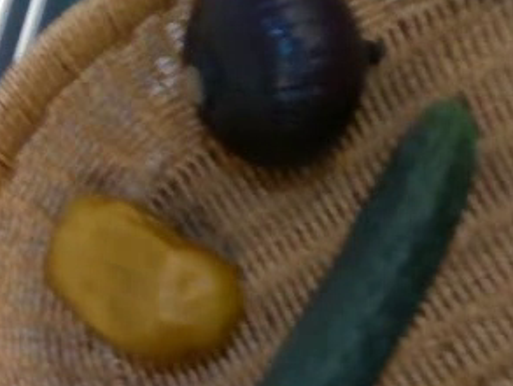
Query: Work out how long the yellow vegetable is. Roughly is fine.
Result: 3 inches
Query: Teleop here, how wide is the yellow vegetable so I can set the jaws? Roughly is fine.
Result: 2 inches
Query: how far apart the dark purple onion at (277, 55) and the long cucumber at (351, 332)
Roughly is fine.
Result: 4 inches
